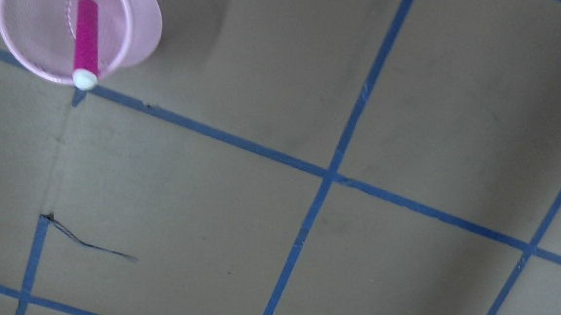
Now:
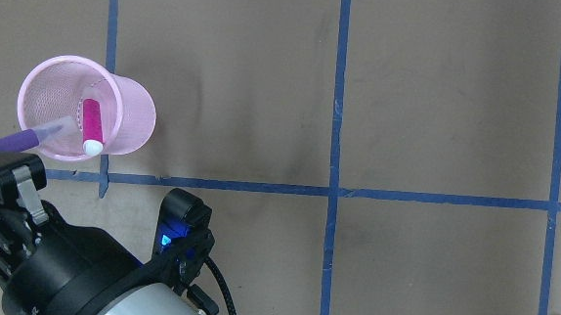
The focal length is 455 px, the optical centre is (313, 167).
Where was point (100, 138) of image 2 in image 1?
[95, 68]
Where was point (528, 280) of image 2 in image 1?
[478, 305]
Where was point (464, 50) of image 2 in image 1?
[517, 75]
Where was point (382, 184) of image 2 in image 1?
[381, 183]
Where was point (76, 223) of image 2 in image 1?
[39, 125]
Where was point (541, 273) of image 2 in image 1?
[492, 303]
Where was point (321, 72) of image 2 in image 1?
[361, 47]
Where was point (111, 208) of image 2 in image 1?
[83, 121]
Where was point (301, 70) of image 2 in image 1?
[340, 38]
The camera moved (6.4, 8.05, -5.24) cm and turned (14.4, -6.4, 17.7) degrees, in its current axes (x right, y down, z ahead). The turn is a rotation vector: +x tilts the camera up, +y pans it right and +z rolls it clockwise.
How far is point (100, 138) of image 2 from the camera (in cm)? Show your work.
Same point in image 1: (95, 68)
Lens distortion: small
Without the rotation = (95, 68) rotated by (-14.4, 6.4, -17.7) degrees = (154, 244)
Parallax in y = 244 - 138 = 106 px
Pixels from centre = 244 - 167 = 77 px
Depth = (focal length * move down - pixels from centre * move ahead) / parallax = (455 * 8.05 - 77 * (-5.24)) / 106 = (3662.75 - (-403.48)) / 106 = 4066.23 / 106 = 38.4 cm
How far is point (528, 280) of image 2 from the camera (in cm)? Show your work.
Same point in image 1: (478, 305)
Lens distortion: small
Without the rotation = (478, 305) rotated by (-14.4, 6.4, -17.7) degrees = (619, 375)
Parallax in y = 375 - 280 = 95 px
Pixels from centre = 375 - 167 = 208 px
Depth = (focal length * move down - pixels from centre * move ahead) / parallax = (455 * 8.05 - 208 * (-5.24)) / 95 = (3662.75 - (-1089.92)) / 95 = 4752.67 / 95 = 50.0 cm
